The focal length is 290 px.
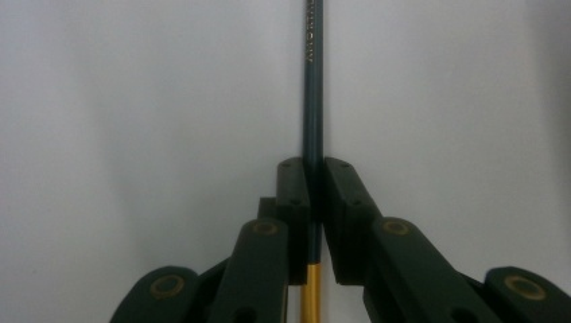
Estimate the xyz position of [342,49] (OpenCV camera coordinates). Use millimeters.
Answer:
(20, -40, 103)

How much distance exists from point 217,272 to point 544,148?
0.401ft

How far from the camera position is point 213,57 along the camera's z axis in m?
0.10

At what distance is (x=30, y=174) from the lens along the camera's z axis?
0.11 metres

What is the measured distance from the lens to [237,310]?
47mm

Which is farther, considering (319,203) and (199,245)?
(199,245)

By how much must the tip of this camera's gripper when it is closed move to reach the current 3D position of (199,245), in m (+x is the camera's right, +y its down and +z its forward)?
(-0.042, 0.026, 0.000)

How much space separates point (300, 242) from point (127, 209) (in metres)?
0.07

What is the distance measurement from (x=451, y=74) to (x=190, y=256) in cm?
11.8

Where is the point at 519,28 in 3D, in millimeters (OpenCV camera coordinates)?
(82, -47, 102)

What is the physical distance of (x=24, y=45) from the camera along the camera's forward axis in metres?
0.10

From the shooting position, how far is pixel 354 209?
0.236ft

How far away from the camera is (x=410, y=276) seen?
0.05 m

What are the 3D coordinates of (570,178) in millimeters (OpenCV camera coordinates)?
(106, 6, 109)

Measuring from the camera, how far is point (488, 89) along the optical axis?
4.12 inches

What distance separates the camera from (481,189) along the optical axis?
4.30 inches

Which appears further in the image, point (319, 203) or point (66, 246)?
point (66, 246)

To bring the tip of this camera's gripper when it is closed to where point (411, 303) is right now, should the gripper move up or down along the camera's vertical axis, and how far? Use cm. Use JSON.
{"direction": "down", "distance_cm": 1.8}

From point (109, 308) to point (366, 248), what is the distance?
10.8cm

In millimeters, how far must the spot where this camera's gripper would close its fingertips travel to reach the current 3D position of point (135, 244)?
72

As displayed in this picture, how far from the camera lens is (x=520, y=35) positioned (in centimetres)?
10.2

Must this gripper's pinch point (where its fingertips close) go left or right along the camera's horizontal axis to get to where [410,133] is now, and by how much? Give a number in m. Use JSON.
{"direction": "right", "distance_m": 0.037}

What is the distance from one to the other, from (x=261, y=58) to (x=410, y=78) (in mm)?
53

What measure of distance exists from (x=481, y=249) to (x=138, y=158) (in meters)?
0.14
